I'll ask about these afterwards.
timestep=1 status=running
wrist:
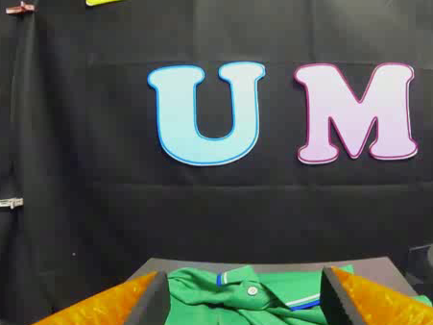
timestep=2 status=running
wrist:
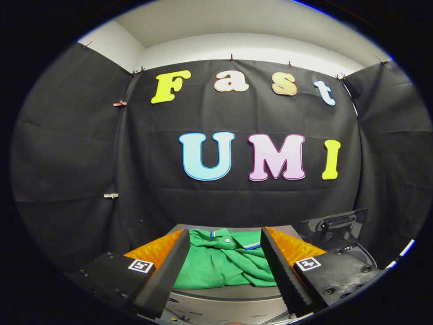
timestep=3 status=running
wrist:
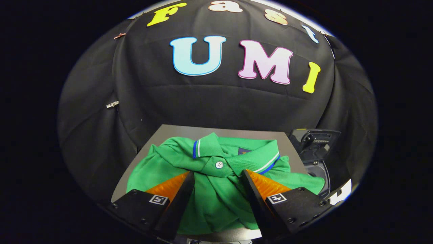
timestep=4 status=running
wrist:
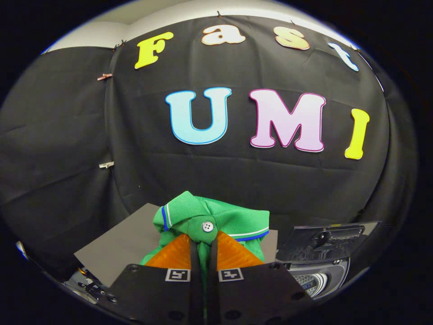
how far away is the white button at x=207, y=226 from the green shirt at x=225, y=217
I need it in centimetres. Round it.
2
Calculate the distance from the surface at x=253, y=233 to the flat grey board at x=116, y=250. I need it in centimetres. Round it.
30
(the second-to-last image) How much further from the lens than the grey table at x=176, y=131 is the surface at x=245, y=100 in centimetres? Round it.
42
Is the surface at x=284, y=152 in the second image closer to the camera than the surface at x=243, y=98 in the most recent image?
no
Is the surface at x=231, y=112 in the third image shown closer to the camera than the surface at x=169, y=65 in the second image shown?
yes
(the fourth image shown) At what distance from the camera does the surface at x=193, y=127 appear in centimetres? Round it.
74
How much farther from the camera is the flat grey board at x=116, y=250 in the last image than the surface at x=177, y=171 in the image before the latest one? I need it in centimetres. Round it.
7
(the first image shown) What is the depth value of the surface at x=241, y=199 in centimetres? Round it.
91
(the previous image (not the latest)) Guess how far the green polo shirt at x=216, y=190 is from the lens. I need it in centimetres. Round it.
12
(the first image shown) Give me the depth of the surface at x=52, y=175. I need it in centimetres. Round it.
96
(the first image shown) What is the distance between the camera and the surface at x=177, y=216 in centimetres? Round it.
94
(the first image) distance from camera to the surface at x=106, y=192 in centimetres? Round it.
96
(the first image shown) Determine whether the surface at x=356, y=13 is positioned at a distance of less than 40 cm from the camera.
no
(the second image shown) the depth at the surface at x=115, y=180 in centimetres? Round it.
87
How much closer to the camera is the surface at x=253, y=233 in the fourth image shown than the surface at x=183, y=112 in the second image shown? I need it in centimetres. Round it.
79
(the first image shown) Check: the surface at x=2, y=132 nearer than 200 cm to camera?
yes
